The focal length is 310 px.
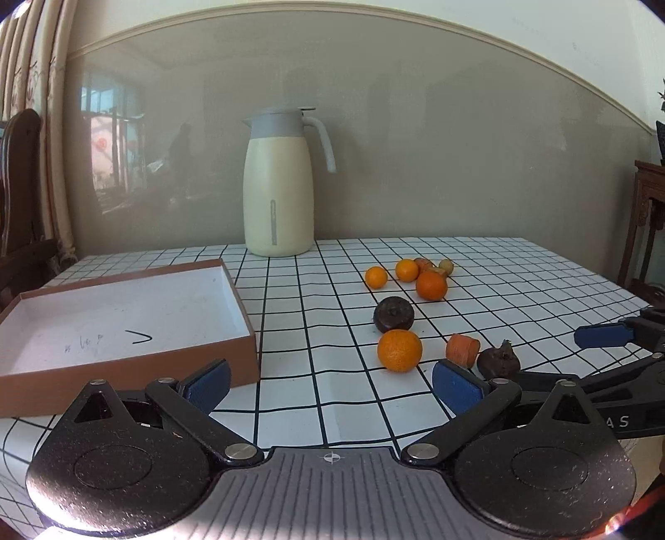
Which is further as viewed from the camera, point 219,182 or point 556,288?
point 219,182

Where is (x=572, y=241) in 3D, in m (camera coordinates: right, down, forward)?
(0.805, -0.155, 0.809)

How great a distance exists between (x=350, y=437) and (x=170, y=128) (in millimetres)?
685

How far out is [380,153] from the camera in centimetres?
64.6

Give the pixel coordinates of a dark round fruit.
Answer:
(393, 315)

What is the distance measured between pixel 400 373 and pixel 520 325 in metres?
0.187

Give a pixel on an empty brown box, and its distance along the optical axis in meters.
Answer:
[133, 362], 0.195 meters

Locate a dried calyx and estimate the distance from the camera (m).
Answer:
(498, 362), 0.236 m

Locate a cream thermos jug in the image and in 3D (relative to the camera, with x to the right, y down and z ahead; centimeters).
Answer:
(279, 187), at (-9.1, -17.1, 51.1)

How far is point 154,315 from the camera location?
34.4 centimetres

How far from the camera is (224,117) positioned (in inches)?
22.38

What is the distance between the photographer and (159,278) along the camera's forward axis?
374 mm

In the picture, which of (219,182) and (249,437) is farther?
(219,182)

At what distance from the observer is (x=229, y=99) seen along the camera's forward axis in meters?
0.554

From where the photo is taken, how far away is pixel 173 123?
21.74 inches

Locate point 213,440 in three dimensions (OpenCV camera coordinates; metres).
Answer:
(-0.029, 0.037, 0.065)

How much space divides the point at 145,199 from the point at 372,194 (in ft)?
1.718

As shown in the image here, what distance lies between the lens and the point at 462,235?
749mm

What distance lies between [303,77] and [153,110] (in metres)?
0.344

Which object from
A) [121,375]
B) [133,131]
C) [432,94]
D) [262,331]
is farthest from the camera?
[432,94]

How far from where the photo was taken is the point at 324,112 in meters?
0.596
